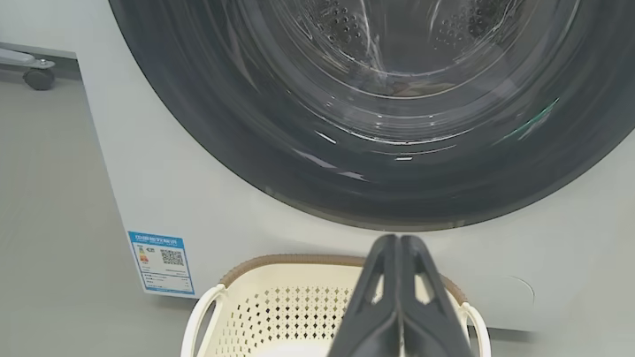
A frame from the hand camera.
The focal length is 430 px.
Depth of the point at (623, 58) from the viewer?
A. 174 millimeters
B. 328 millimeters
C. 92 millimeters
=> B
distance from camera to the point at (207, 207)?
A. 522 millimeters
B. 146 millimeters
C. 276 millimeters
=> A
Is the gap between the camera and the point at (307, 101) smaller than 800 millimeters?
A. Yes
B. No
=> A
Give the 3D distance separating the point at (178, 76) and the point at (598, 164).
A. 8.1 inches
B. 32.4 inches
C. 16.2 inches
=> C
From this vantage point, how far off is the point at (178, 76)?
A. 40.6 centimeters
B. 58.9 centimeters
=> A
